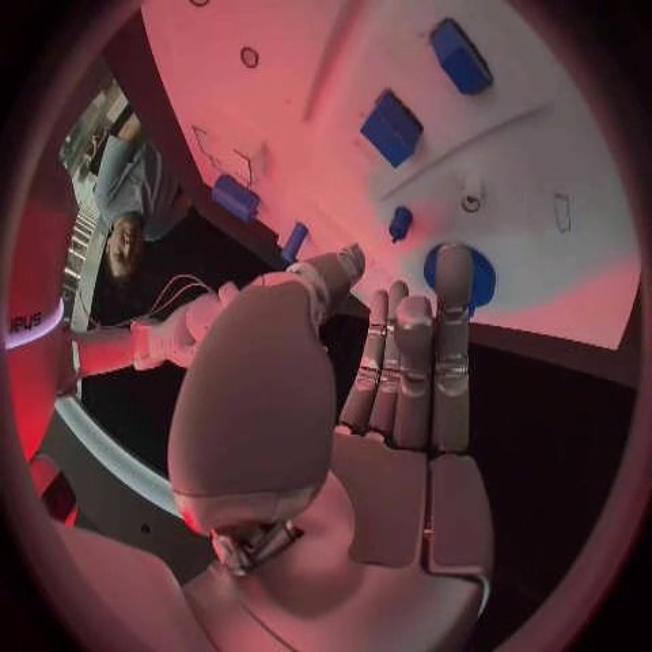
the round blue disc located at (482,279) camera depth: 10.1 centimetres
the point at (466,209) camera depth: 6.6 centimetres
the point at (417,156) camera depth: 6.8 centimetres
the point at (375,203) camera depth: 12.0 centimetres
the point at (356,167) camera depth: 10.1 centimetres
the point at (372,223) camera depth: 14.3 centimetres
